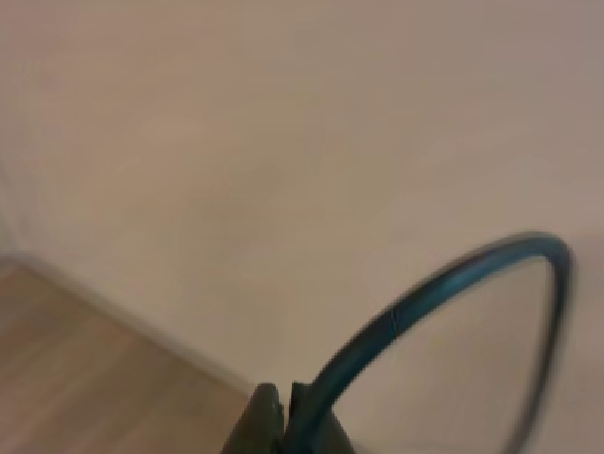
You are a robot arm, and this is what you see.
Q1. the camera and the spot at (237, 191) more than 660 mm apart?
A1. No.

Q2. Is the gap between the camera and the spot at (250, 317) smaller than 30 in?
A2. Yes.

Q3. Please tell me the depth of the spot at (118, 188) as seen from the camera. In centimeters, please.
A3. 37 cm.

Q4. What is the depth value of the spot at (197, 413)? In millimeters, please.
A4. 404 mm.

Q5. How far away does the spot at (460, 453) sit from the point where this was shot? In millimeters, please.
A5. 321 mm.

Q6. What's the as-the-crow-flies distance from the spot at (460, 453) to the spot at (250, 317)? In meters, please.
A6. 0.17 m.

